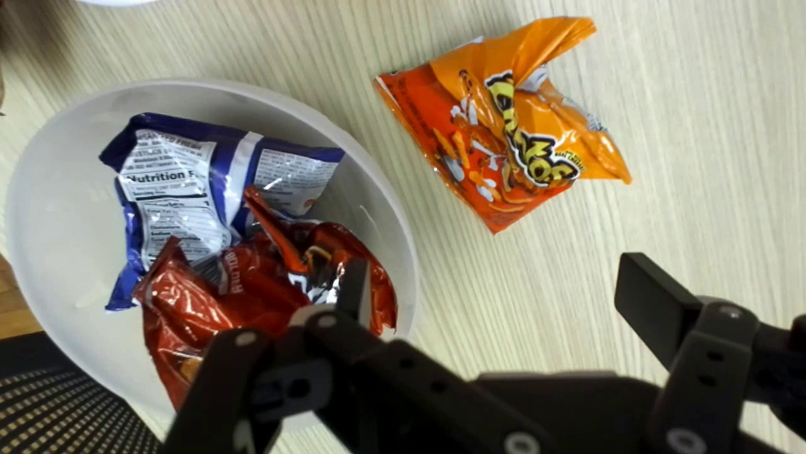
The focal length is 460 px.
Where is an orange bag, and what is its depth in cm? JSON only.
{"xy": [510, 140], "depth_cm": 20.7}
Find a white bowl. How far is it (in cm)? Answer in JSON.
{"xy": [63, 209], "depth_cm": 23.6}
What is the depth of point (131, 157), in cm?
23.0
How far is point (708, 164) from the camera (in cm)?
27.8
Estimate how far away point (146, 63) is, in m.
0.267
